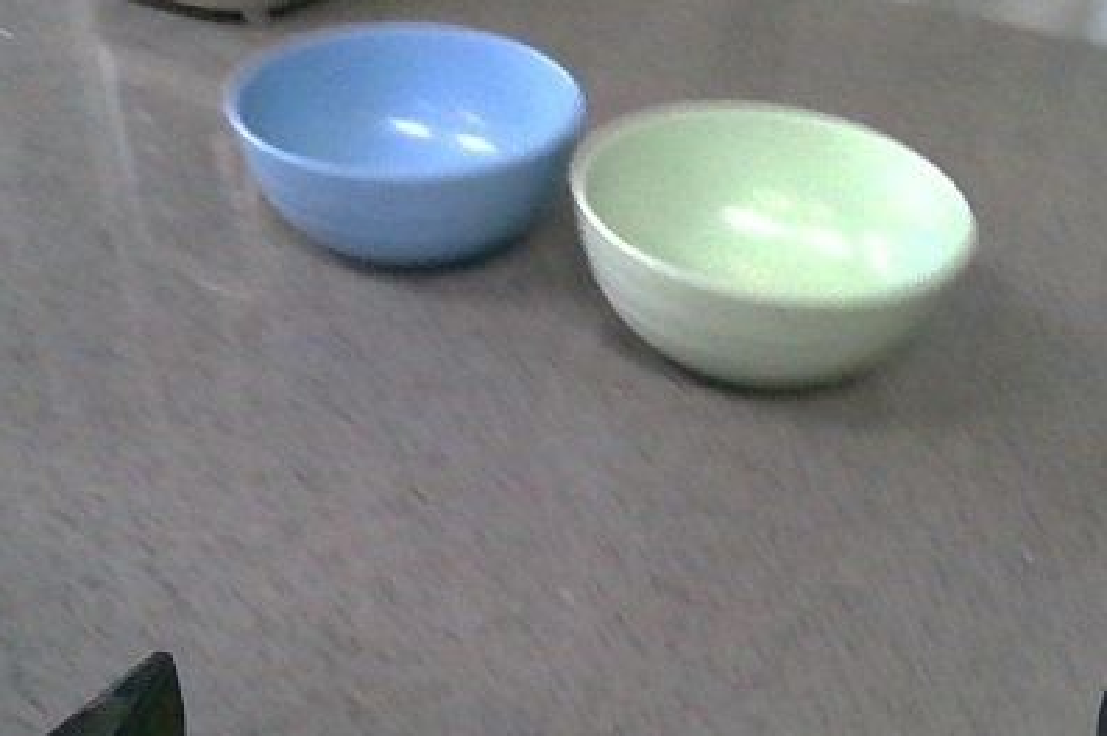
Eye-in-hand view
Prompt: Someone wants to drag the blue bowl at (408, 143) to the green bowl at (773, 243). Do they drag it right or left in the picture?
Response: right

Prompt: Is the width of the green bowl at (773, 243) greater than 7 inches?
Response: nope

